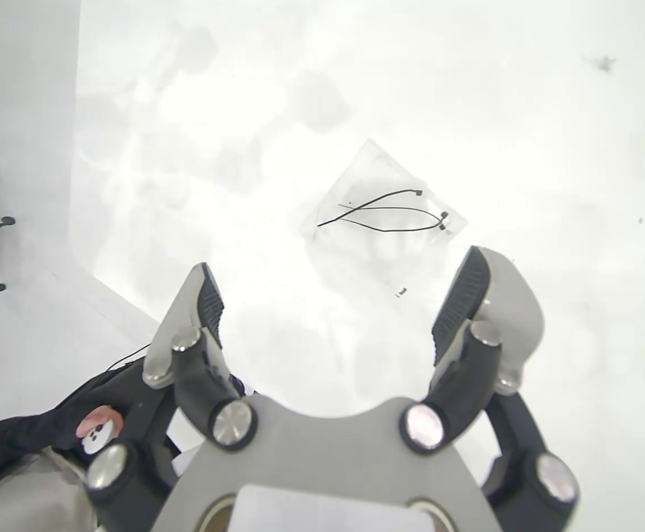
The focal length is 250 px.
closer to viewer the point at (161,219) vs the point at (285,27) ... point at (285,27)
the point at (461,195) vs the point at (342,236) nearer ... point at (461,195)
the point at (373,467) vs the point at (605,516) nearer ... point at (373,467)
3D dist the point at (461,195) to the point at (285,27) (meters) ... 0.217
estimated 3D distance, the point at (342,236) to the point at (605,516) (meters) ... 0.328
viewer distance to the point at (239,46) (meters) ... 0.230
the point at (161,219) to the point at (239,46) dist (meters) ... 0.213
